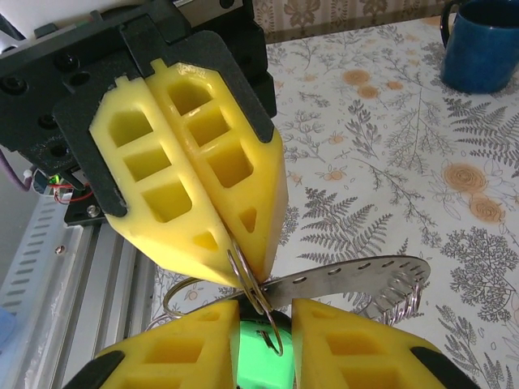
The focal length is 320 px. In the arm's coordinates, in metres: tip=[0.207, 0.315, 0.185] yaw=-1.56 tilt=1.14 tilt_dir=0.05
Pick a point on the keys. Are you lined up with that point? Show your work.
Keys: at (261, 360)
Where the gripper would land if lowered straight down: (266, 316)
Offset right in the picture ≈ -0.003 m
Offset up in the picture ≈ -0.007 m
Picture right, in the arm's axes = (cos(yaw), sin(yaw)) = (cos(-1.56), sin(-1.56)) = (0.011, -1.000)
Picture up, in the arm's axes = (-sin(yaw), cos(yaw)) = (1.000, 0.011)
Move = offset right × picture right + offset up × picture up = -0.003 × (0.011, -1.000) + (-0.007) × (1.000, 0.011) = (-0.007, 0.003) m
Goal = tip + move = (0.207, 0.315) + (-0.007, 0.003) = (0.200, 0.318) m
Length of the move = √((-0.007)² + 0.003²) = 0.008 m
Lined up (within 0.02 m)? 0.008 < 0.02, so yes
